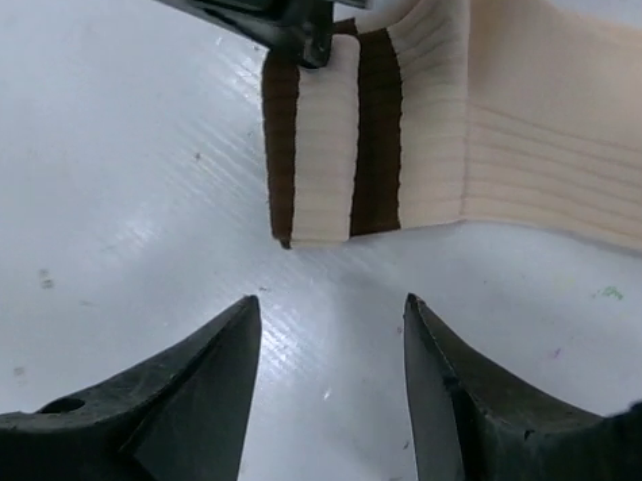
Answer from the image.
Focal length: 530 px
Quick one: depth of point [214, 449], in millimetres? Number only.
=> 103
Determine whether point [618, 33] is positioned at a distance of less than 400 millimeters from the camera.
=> yes
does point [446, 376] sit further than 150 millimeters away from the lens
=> no
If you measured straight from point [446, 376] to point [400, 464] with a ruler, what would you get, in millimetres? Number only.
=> 124
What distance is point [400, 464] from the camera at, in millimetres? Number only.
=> 198
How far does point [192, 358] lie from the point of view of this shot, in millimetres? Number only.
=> 101
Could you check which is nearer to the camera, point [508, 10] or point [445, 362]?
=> point [445, 362]
